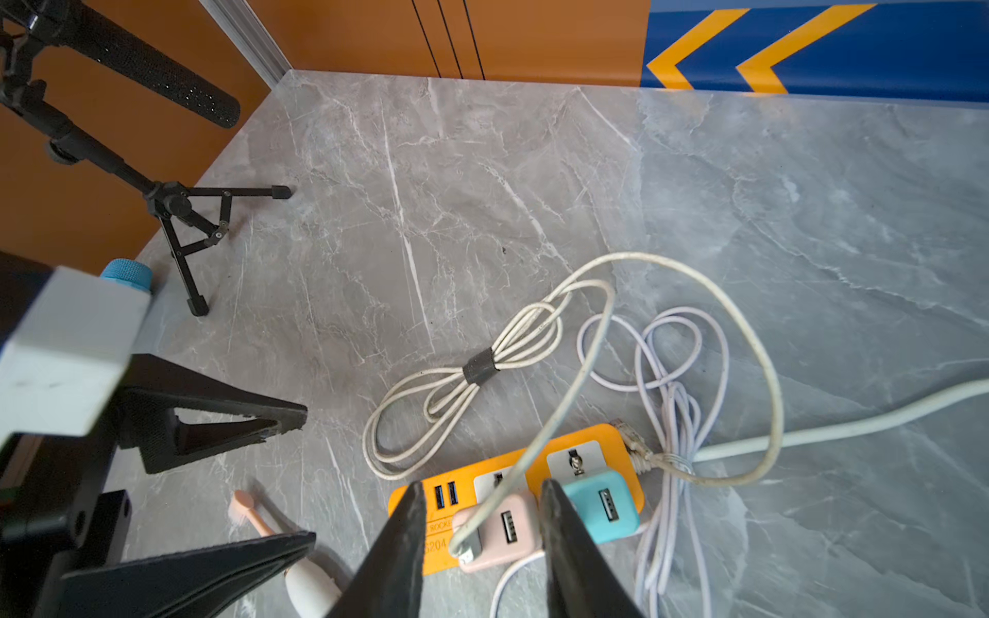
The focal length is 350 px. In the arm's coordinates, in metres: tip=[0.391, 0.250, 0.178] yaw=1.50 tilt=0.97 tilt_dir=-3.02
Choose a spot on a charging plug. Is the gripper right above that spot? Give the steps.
Charging plug: pixel (599, 494)
Going straight down, the gripper lands at: (536, 498)
Error right in the image: about 0.032 m
Error up in the image: about 0.002 m
Image right, in the arm's axes = (cos(yaw), sin(yaw)) = (cos(1.50), sin(1.50)) = (0.071, 0.997)
Image up, in the arm's axes = (-sin(yaw), cos(yaw)) = (-0.997, 0.071)
Move = error right * image right + error up * image up = 0.032 * (0.071, 0.997) + 0.002 * (-0.997, 0.071) = (0.000, 0.032) m
Target = tip + move = (0.391, 0.250) + (0.000, 0.032) = (0.391, 0.282) m
Distance to move = sqrt(0.000^2 + 0.032^2) = 0.032 m
Lined up (within 0.02 m)? 0.032 >= 0.02, so no
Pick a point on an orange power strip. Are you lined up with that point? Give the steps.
Orange power strip: pixel (451, 494)
Going straight down, the gripper lands at: (536, 498)
Error right in the image: about -0.061 m
Error up in the image: about 0.002 m
Image right, in the arm's axes = (cos(yaw), sin(yaw)) = (cos(1.50), sin(1.50)) = (0.071, 0.997)
Image up, in the arm's axes = (-sin(yaw), cos(yaw)) = (-0.997, 0.071)
Move = error right * image right + error up * image up = -0.061 * (0.071, 0.997) + 0.002 * (-0.997, 0.071) = (-0.006, -0.061) m
Target = tip + move = (0.391, 0.250) + (-0.006, -0.061) = (0.385, 0.189) m
Distance to move = sqrt((-0.006)^2 + (-0.061)^2) = 0.061 m
Lined up (within 0.02 m)? 0.061 >= 0.02, so no
